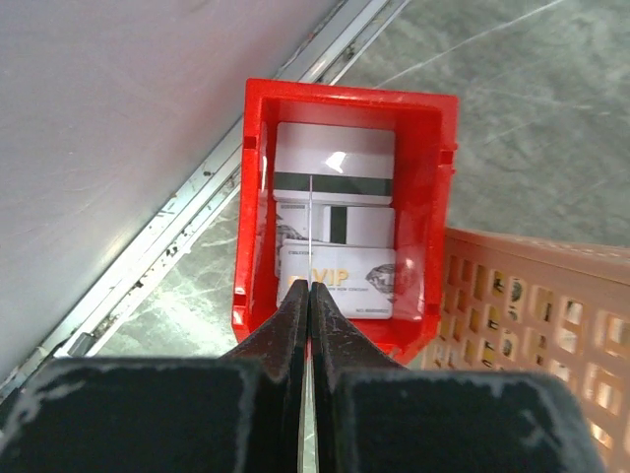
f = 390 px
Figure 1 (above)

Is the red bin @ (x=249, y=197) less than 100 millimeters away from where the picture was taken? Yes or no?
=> No.
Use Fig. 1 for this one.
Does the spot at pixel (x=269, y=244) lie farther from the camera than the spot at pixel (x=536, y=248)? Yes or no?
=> Yes.
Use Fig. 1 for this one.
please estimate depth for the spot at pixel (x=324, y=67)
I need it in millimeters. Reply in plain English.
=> Seen from the camera, the spot at pixel (x=324, y=67) lies at a depth of 281 millimeters.
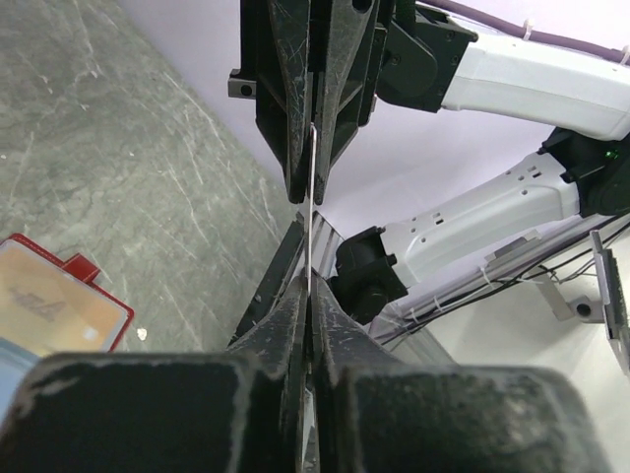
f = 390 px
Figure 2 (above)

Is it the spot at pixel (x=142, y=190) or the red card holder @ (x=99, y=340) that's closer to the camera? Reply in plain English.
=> Comparing the spot at pixel (x=142, y=190) with the red card holder @ (x=99, y=340), the nearer to the camera is the red card holder @ (x=99, y=340).
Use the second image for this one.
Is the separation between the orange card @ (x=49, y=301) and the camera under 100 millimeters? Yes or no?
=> No.
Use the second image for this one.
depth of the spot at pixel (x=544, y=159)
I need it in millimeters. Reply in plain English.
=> The range from the camera to the spot at pixel (x=544, y=159) is 384 millimeters.
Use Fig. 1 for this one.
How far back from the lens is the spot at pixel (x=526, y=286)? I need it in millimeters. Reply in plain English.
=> In camera coordinates, the spot at pixel (x=526, y=286) has a depth of 189 millimeters.
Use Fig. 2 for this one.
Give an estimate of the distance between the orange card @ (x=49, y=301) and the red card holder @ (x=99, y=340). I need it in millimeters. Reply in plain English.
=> The Euclidean distance from the orange card @ (x=49, y=301) to the red card holder @ (x=99, y=340) measures 43 millimeters.
